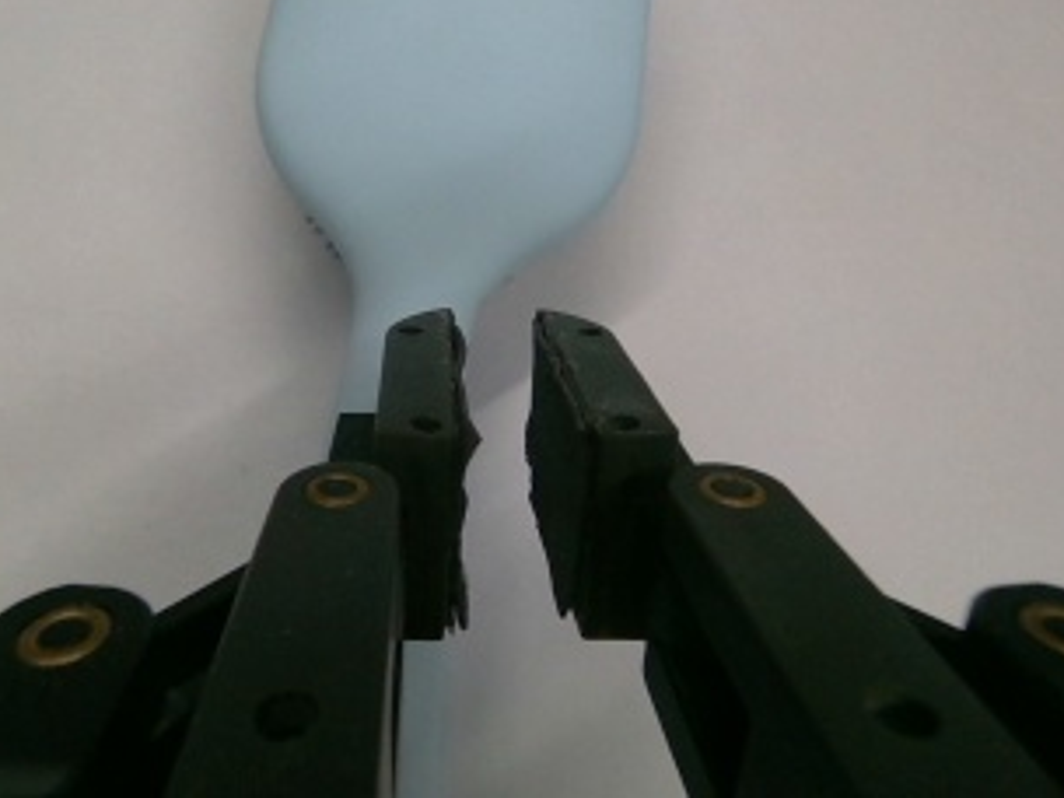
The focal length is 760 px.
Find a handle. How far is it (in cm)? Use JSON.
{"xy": [362, 351], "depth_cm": 11.8}
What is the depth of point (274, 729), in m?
0.052
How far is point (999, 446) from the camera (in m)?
0.164
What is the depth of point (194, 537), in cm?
14.0
